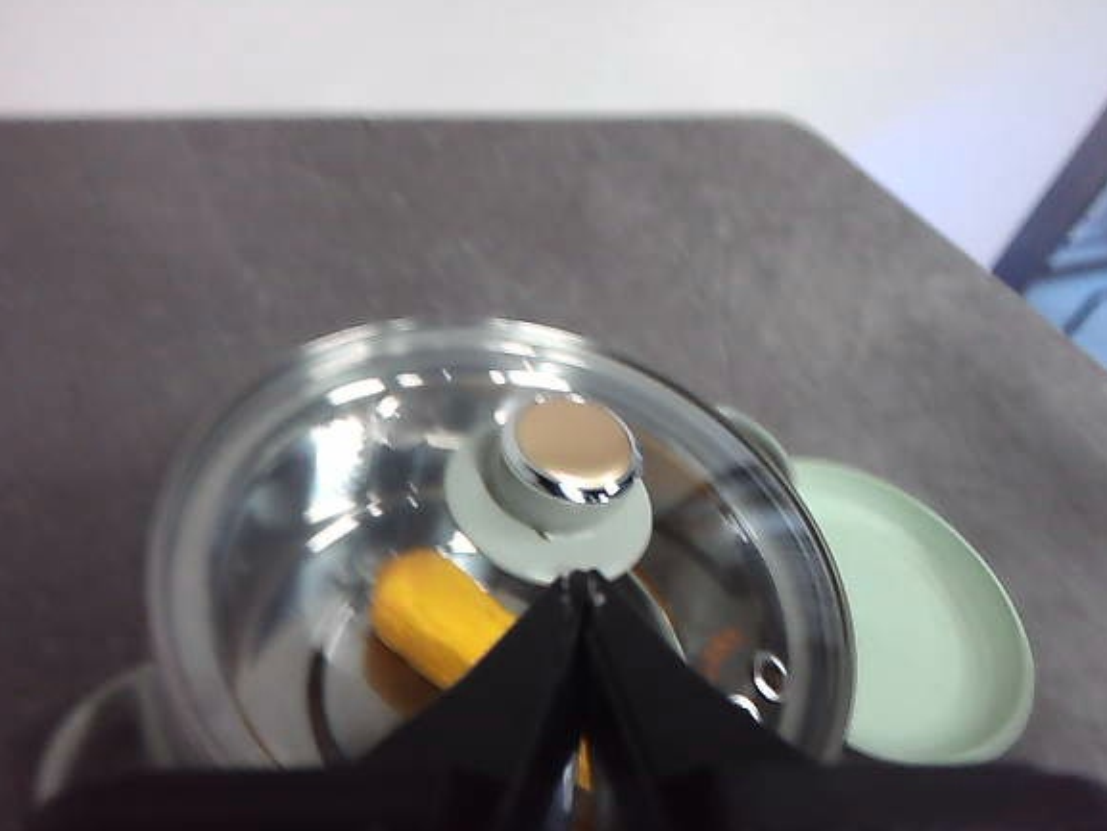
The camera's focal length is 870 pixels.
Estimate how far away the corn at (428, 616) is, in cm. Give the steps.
Actual span ≈ 3.8 cm
Edges: (395, 654), (466, 573)
Span in pixels = √((466 - 395)² + (654 - 573)²) = 108 px
Depth = focal length · actual span / span in pixels = 870 · 3.8 / 108 = 30.6 cm
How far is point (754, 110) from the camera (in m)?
1.01
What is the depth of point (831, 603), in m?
0.34
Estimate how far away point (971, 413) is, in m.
0.70
